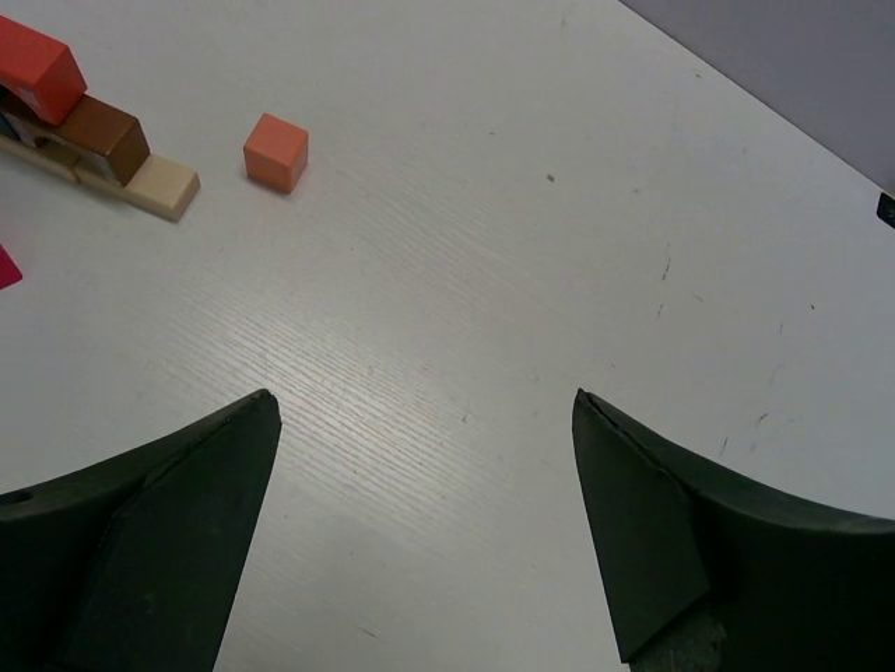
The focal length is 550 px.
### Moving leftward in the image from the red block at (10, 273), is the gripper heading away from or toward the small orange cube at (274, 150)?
away from

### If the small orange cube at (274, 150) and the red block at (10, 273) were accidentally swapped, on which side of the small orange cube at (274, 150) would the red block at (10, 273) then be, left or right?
right

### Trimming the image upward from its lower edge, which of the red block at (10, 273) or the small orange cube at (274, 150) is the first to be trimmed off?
the red block

